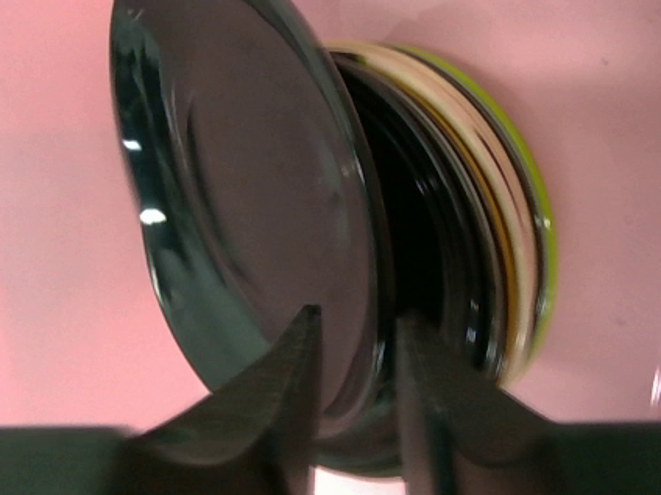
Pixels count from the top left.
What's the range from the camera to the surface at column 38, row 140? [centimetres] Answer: 26.4cm
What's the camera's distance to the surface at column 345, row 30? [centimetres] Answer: 24.9cm
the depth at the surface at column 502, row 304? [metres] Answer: 0.173m
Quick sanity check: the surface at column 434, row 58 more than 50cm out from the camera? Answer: No
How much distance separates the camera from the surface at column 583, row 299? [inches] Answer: 8.5in
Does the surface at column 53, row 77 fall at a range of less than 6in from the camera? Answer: No
